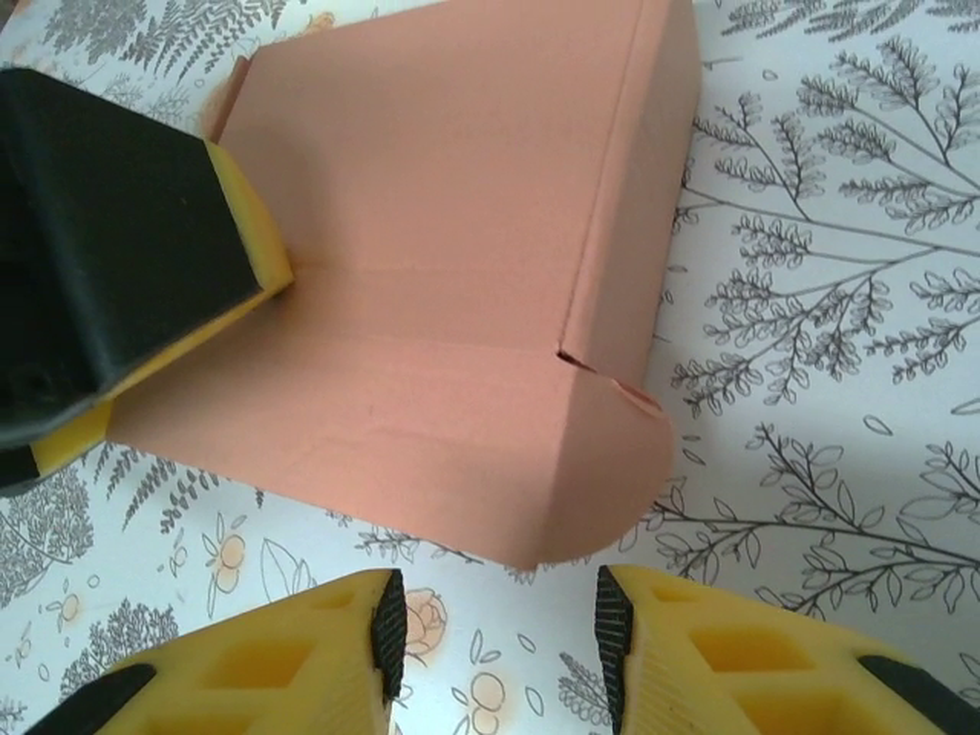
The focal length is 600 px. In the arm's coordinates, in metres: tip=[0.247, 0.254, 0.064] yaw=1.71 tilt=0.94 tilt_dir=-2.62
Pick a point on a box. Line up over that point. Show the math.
Box: at (444, 293)
Going straight down, the gripper lands at: (603, 602)
Offset right in the image ≈ -0.015 m
Offset up in the image ≈ 0.061 m
Image right, in the arm's axes = (cos(yaw), sin(yaw)) = (cos(1.71), sin(1.71)) = (-0.139, 0.990)
Image up, in the arm's axes = (-sin(yaw), cos(yaw)) = (-0.990, -0.139)
Move = offset right * image right + offset up * image up = -0.015 * (-0.139, 0.990) + 0.061 * (-0.990, -0.139) = (-0.058, -0.023) m
Goal = tip + move = (0.247, 0.254) + (-0.058, -0.023) = (0.189, 0.231) m
Length of the move = sqrt((-0.058)^2 + (-0.023)^2) = 0.062 m
Lined up to begin with (within 0.02 m)? 0.062 >= 0.02, so no
